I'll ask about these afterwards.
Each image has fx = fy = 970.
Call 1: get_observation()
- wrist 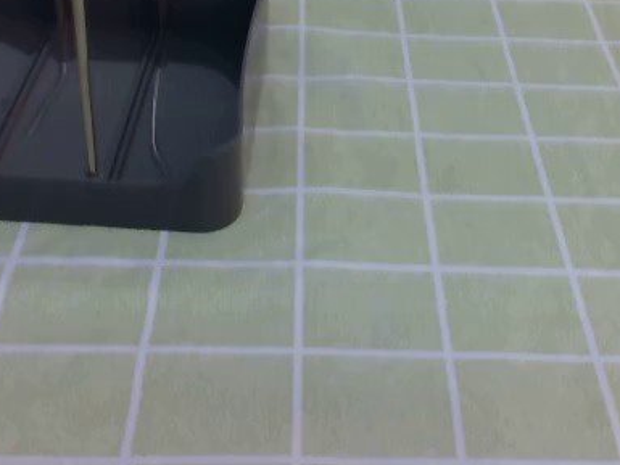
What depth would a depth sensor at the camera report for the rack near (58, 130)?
The rack near (58, 130) sits about 403 mm away.
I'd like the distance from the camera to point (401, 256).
Close to 359 mm.
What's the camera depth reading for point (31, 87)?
It's roughly 424 mm from the lens.
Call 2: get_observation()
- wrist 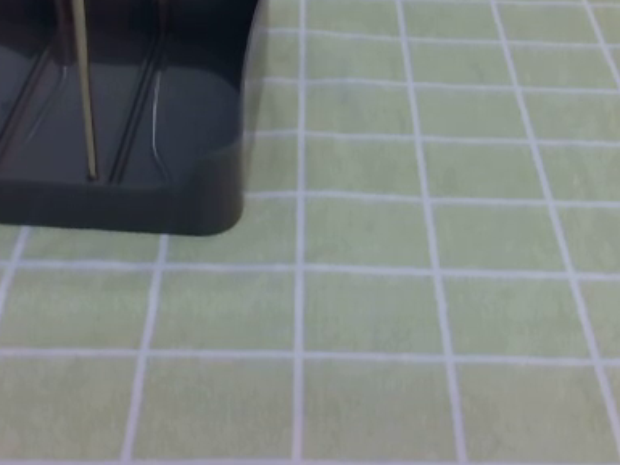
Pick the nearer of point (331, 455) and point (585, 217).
I'd say point (331, 455).
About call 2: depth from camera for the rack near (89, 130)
It's about 399 mm away.
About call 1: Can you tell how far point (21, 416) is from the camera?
Depth: 300 mm.
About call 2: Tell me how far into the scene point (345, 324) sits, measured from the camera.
That's 334 mm.
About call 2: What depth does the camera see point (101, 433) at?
It's roughly 297 mm from the lens.
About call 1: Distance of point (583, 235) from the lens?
It's about 373 mm away.
